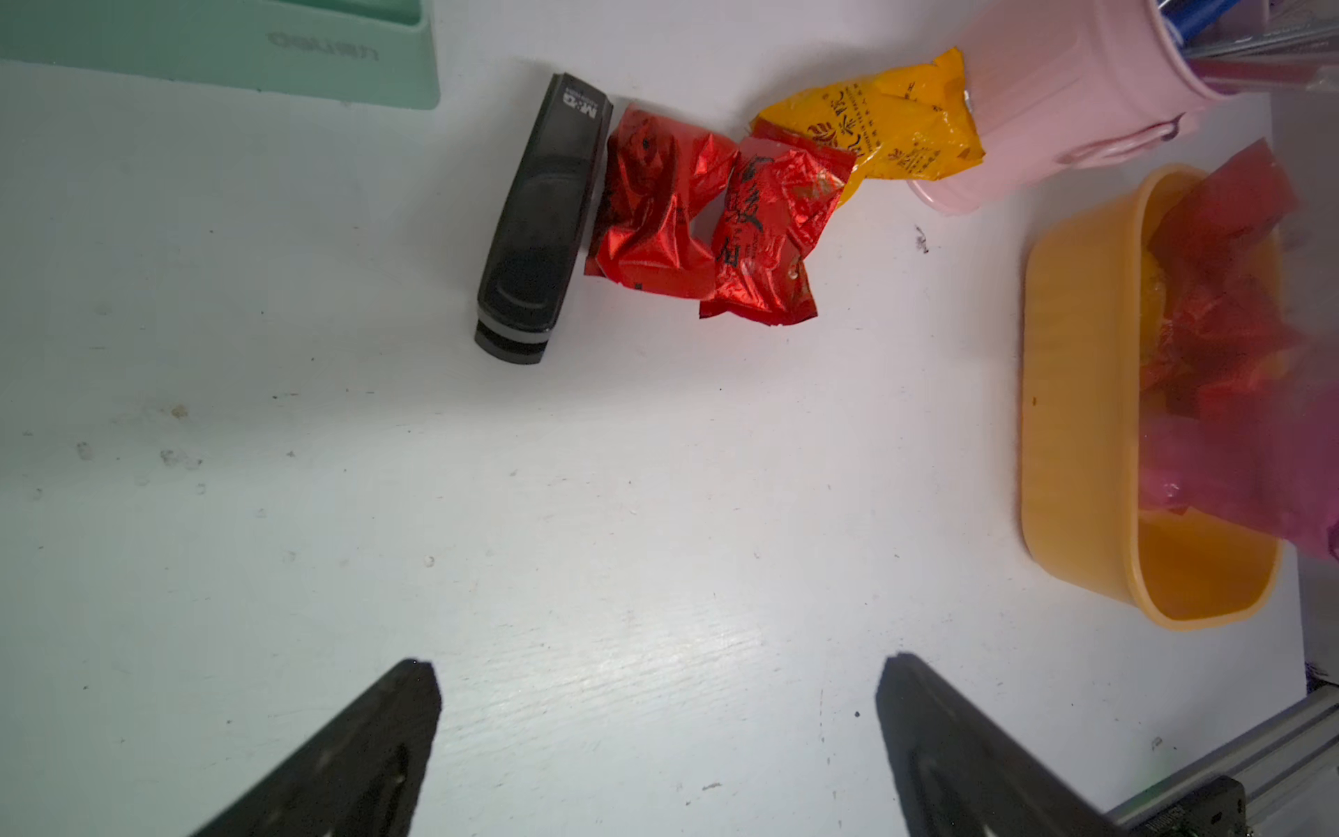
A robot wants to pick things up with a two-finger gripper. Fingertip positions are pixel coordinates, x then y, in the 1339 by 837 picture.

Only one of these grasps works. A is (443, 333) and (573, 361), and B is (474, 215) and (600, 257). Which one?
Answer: B

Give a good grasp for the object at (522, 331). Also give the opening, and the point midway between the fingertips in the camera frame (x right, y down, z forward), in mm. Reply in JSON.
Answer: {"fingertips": [[458, 268], [616, 207]], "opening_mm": 71, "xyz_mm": [-51, -69, 196]}

